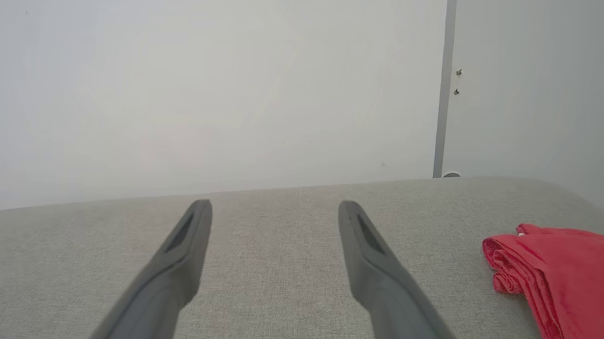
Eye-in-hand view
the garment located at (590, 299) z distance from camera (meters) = 0.26
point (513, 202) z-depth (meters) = 0.43
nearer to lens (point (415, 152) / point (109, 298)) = point (109, 298)
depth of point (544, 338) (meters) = 0.25
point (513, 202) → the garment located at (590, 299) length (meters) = 0.19
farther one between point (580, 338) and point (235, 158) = point (235, 158)
